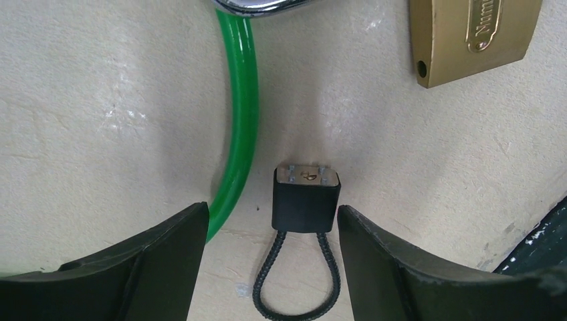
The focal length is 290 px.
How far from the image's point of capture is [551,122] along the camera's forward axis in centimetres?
15.7

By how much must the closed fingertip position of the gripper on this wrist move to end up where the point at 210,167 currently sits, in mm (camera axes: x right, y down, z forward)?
(-33, -22, 2)

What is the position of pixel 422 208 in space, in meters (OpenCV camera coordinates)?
(0.084, 0.028, 0.178)

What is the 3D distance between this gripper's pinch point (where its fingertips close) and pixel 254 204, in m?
0.02

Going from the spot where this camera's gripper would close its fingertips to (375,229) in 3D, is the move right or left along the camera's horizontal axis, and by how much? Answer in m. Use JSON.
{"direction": "right", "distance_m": 0.040}

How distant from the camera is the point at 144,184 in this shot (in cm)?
15.1

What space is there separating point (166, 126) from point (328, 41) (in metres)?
0.08

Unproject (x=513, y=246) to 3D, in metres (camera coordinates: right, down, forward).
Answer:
(0.164, 0.060, 0.206)

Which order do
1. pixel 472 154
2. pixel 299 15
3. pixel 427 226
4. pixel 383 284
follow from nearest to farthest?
pixel 383 284 < pixel 299 15 < pixel 472 154 < pixel 427 226

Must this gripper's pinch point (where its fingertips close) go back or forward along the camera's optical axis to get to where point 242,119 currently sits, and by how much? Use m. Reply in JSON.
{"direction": "back", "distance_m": 0.019}

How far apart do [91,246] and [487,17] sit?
0.23 metres

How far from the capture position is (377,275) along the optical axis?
85 millimetres

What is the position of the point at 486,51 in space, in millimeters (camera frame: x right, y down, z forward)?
(82, -46, 118)

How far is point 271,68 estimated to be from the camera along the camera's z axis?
128 mm

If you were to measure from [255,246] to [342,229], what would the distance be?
0.07m

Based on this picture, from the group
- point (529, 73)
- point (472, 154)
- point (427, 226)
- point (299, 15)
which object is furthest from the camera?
point (427, 226)

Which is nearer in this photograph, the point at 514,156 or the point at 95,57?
the point at 95,57

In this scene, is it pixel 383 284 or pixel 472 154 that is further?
pixel 472 154

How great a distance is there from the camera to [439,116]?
148 mm

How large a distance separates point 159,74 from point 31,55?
5.0 cm

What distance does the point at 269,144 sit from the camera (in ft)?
0.48

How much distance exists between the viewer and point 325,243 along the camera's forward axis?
0.18 m

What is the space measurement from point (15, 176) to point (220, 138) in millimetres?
104

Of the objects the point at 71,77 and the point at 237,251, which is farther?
the point at 237,251

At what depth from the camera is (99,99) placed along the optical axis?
128mm

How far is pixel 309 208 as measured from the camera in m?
0.14

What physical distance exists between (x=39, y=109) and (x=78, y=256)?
93 mm
